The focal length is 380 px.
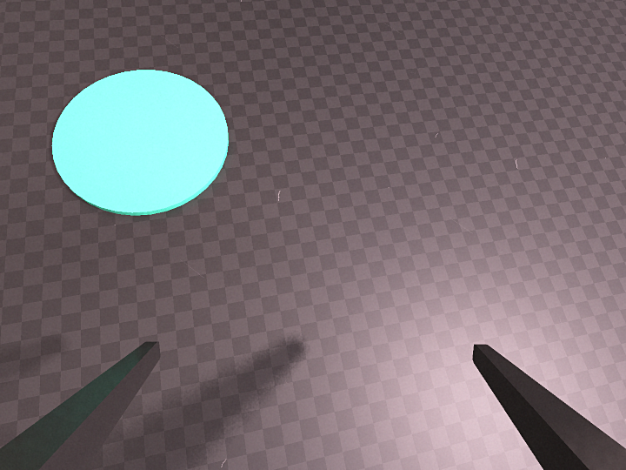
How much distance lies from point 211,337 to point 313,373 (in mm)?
54

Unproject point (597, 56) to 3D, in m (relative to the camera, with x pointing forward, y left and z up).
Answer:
(0.294, -0.219, 0.137)

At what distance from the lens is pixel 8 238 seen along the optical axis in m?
0.197

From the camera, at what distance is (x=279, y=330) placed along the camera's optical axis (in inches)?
7.75

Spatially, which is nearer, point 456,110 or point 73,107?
point 73,107

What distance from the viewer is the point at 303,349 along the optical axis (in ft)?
0.639

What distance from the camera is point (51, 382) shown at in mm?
177

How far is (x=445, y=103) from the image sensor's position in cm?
26.1

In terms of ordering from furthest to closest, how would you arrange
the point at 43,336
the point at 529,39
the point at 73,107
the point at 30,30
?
the point at 529,39 → the point at 30,30 → the point at 73,107 → the point at 43,336

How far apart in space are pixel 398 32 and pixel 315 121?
0.338 feet

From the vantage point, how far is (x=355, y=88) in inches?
10.11

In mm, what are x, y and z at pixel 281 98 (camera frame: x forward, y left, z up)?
(247, 20, 88)

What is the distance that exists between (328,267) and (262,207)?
2.01 inches

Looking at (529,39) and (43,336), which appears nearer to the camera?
(43,336)

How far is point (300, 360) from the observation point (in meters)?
0.193

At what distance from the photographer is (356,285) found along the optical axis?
0.210 metres

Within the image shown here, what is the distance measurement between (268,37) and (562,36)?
22.8cm

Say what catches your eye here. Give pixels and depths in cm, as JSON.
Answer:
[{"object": "coaster", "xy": [140, 142], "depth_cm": 22.0}]
